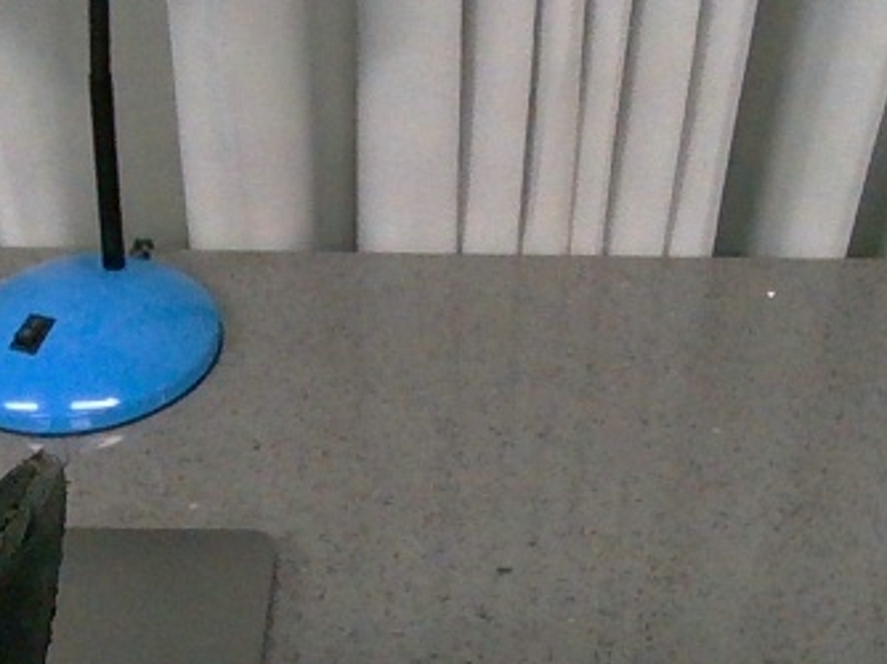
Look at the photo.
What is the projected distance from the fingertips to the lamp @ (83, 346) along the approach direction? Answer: About 33.9 cm along the axis.
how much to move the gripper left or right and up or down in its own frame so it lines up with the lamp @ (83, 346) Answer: It's 16.1 cm left and 22.5 cm down in the gripper's frame.
